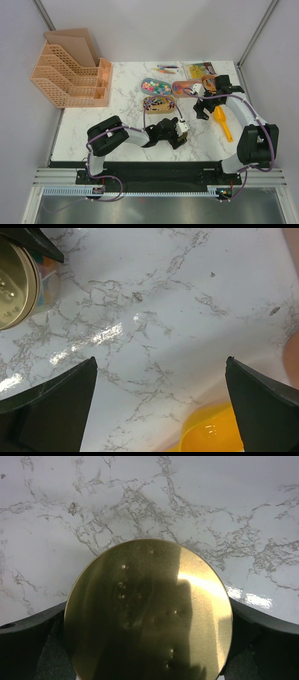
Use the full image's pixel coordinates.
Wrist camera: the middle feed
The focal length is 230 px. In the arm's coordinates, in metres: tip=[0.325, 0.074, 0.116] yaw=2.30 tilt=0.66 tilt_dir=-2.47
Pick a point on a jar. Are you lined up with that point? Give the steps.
Jar: pixel (4, 291)
Going straight down, the gripper lands at: (157, 334)
Gap right in the picture ≈ -0.120 m
Gap up in the picture ≈ 0.049 m
Picture right, in the arm's axes = (cos(yaw), sin(yaw)) = (cos(2.30), sin(2.30)) = (-0.666, 0.746)
Picture up, in the arm's axes = (-sin(yaw), cos(yaw)) = (-0.746, -0.666)
Move = gap right × picture right + gap up × picture up = -0.120 × (-0.666, 0.746) + 0.049 × (-0.746, -0.666) = (0.043, -0.122) m
Goal = tip + move = (0.325, 0.074) + (0.043, -0.122) = (0.368, -0.048) m
Length of the move = √(0.043² + (-0.122)²) = 0.129 m
Lined up (within 0.02 m)? 0.129 ≥ 0.02, so no
